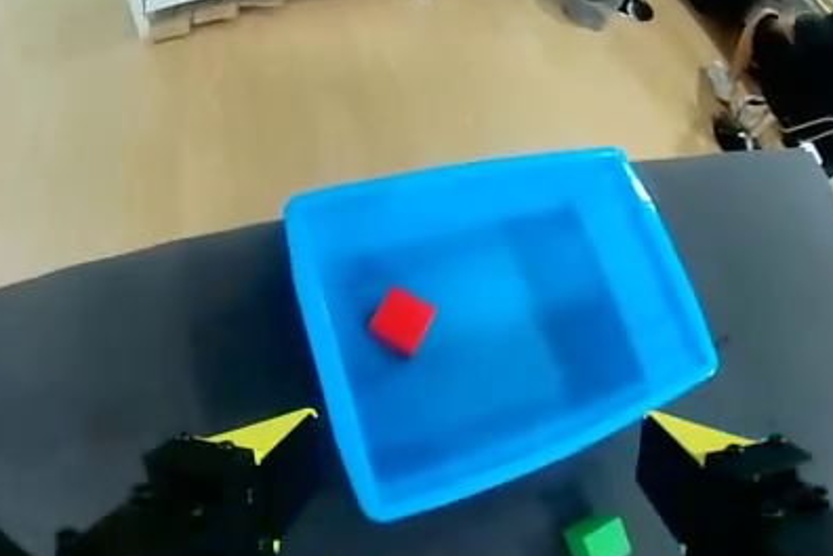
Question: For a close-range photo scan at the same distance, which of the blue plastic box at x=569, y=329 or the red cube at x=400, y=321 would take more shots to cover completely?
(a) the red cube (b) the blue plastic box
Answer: (b)

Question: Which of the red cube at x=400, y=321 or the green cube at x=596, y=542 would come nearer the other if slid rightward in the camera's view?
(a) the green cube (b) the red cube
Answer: (b)

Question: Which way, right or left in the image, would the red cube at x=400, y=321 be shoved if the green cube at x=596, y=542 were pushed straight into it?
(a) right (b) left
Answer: (b)

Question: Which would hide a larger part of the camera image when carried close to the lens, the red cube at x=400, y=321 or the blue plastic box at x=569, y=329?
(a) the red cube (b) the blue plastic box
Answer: (b)

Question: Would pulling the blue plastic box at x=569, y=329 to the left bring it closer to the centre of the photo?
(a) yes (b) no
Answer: (a)

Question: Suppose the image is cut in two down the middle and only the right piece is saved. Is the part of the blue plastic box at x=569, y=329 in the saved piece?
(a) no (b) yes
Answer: (b)

